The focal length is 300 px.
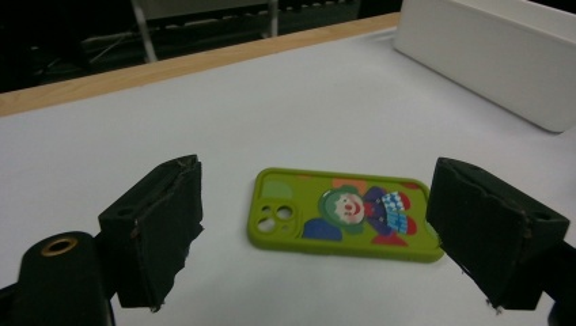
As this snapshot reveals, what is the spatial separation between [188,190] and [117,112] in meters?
0.298

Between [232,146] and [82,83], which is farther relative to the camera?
[82,83]

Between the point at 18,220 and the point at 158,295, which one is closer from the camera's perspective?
the point at 158,295

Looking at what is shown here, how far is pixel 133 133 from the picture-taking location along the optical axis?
306 mm

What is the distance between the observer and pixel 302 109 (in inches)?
13.79

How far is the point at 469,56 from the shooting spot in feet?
1.238

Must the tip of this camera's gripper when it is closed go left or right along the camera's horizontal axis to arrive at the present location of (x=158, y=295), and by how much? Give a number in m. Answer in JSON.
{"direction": "left", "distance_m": 0.041}

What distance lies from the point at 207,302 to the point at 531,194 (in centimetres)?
30.0

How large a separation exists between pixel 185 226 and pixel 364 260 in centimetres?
16.8

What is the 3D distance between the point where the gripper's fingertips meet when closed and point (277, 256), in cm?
12.3

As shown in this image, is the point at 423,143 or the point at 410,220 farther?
the point at 423,143

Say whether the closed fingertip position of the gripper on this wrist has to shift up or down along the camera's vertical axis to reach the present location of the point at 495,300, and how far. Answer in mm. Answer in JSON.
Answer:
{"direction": "down", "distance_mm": 27}

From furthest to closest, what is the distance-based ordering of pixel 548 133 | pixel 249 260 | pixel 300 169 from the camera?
pixel 548 133, pixel 300 169, pixel 249 260

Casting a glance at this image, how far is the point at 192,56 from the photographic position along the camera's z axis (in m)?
0.476

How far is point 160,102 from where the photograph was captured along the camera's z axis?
347 millimetres

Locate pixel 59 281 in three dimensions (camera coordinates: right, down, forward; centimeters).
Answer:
(-4.2, 2.2, 5.4)

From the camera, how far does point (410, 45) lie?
44.4 centimetres

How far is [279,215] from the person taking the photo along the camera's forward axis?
0.763 feet

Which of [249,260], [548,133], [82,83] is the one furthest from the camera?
[82,83]

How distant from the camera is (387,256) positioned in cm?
21.7

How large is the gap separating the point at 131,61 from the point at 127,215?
75.90 inches

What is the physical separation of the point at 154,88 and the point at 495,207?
0.380 meters

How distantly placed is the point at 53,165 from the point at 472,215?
32.7 centimetres

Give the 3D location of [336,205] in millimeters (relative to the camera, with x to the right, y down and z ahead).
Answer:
(39, 34, 240)

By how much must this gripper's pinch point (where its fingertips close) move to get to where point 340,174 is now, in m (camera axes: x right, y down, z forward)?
(0.037, 0.002, 0.148)

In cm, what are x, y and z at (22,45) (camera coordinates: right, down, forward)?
(-134.7, -59.9, 148.7)

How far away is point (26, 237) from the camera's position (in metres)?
0.219
